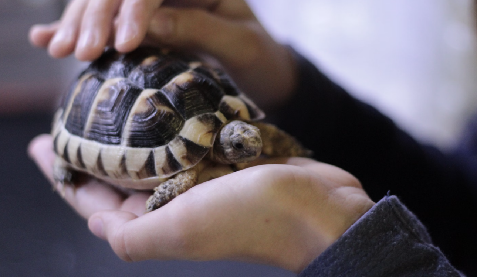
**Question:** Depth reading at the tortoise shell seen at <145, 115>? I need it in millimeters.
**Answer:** 243

